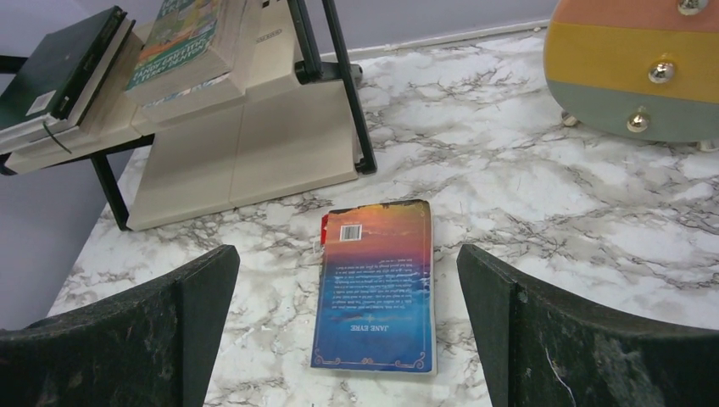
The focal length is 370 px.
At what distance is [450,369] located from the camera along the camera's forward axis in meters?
0.423

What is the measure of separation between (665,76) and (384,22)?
18.63 inches

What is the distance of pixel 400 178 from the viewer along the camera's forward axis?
56.9cm

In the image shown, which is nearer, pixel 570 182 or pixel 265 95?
pixel 265 95

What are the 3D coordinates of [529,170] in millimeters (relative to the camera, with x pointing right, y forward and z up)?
(231, 505, 49)

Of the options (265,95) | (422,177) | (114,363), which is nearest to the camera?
(114,363)

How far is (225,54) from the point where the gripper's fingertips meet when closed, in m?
0.326

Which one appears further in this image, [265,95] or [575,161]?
[575,161]

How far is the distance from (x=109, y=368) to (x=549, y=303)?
9.5cm

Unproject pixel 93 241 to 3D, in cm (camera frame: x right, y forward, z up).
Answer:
(-54.9, 74.4, -7.2)

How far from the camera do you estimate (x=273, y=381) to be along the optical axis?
486 mm

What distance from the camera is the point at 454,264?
0.478 meters

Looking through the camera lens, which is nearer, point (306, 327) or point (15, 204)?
point (306, 327)

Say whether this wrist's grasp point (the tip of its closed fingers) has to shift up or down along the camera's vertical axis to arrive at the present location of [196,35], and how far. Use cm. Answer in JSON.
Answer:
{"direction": "up", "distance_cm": 20.8}

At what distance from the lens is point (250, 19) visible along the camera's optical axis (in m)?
0.455

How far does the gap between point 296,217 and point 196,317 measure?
0.495 m

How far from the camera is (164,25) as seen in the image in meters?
0.460

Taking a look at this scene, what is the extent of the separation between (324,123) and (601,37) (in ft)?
1.357

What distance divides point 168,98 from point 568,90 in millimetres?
473

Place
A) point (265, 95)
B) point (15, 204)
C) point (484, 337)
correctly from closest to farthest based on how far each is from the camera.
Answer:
point (484, 337)
point (265, 95)
point (15, 204)

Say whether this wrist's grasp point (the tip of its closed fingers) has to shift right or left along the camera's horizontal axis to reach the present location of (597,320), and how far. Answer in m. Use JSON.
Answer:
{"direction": "right", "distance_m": 0.053}

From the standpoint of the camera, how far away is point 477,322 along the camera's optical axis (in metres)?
0.126

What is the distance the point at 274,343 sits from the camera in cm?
51.0

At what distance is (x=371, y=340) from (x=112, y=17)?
55.4 cm

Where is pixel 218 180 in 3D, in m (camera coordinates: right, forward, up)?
(-0.261, 0.667, 0.047)

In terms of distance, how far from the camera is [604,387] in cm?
6.2

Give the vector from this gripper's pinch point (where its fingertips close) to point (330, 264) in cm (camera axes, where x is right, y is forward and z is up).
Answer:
(-3.6, 33.9, -5.9)
